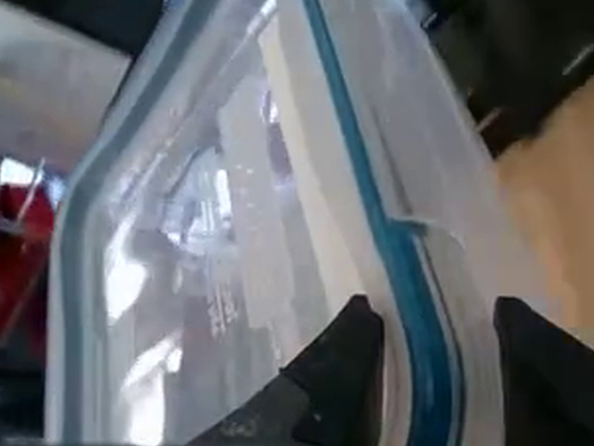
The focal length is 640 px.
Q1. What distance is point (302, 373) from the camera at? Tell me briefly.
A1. About 3.0in from the camera.

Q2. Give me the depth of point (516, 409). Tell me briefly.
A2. Somewhere near 3.2in.

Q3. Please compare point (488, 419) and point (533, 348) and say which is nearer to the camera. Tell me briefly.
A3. Closer: point (533, 348)

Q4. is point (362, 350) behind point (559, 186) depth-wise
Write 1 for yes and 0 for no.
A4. 0

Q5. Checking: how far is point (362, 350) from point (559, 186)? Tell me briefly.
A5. My estimate is 19.4in.

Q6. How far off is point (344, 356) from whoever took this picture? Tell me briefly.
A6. 3.2in, roughly.

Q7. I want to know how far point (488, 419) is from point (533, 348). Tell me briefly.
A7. My estimate is 1.0in.

